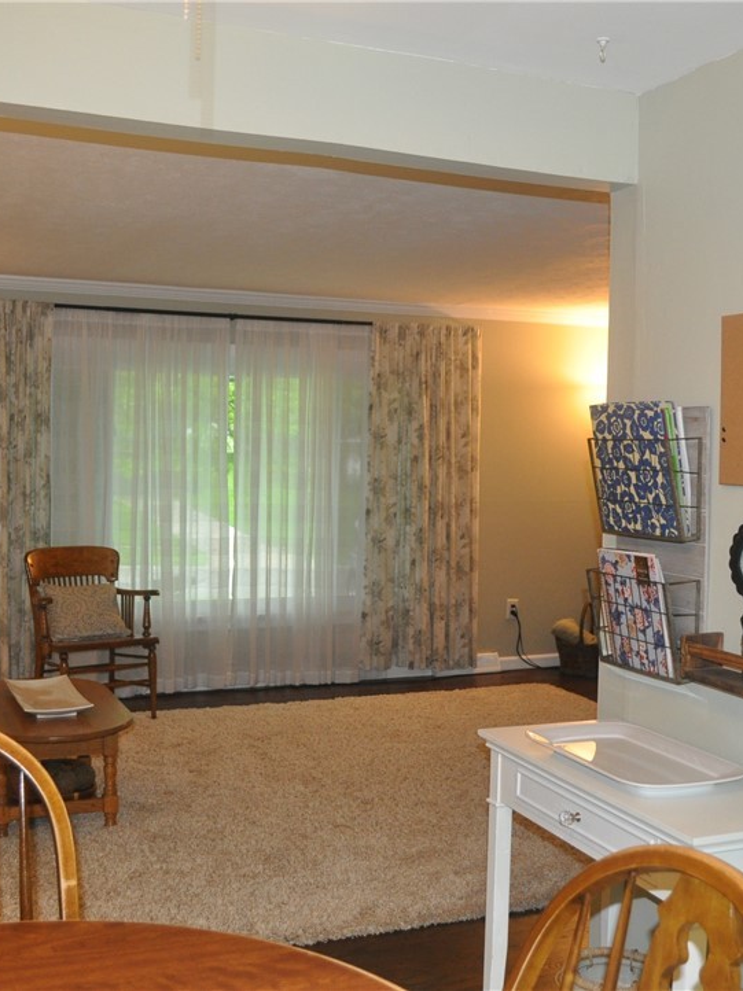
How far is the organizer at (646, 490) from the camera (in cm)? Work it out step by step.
Endpoints: (593, 487), (702, 487)
True size ≈ 25.9 cm
Size in pixels = 702 − 593 = 109 px
Focal length ≈ 1120 px
Depth = focal length × true size ÷ size in pixels = 1120 × 25.9 ÷ 109 = 266.1 cm
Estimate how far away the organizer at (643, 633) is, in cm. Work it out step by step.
Endpoints: (673, 579), (673, 683)
True size ≈ 24.7 cm
Size in pixels = 683 − 579 = 104 px
Depth = focal length × true size ÷ size in pixels = 1120 × 24.7 ÷ 104 = 266.0 cm
